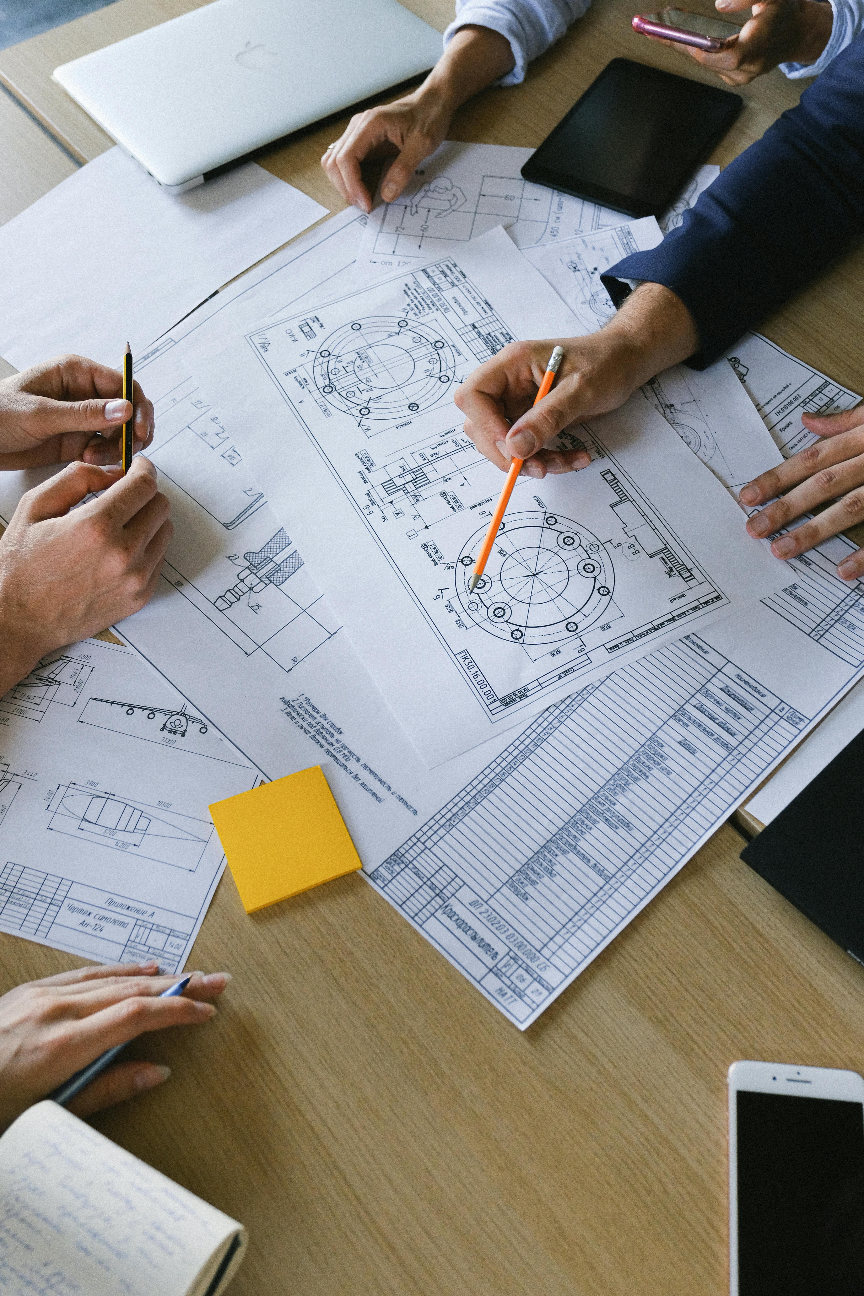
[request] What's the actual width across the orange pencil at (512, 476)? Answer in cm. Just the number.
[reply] 0.8
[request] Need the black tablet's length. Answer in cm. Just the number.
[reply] 20.7
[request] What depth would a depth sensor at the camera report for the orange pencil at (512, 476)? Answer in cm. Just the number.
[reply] 74.7
